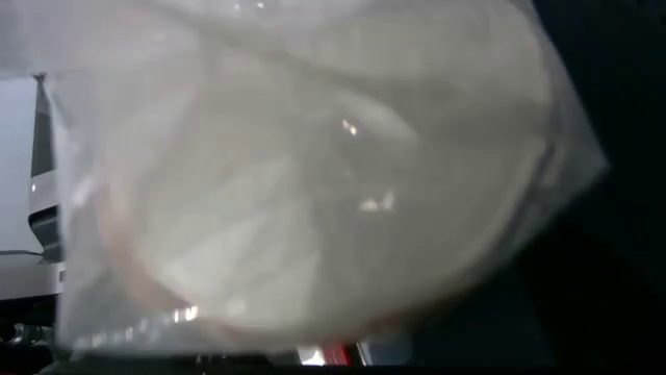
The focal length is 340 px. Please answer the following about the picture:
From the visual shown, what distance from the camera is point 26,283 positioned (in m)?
0.324

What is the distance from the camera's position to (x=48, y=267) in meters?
0.338

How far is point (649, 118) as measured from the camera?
0.730 feet

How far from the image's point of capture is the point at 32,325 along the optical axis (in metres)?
0.314

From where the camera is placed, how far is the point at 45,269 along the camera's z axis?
336 mm

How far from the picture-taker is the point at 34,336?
1.015ft

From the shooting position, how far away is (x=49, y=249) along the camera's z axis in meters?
0.361
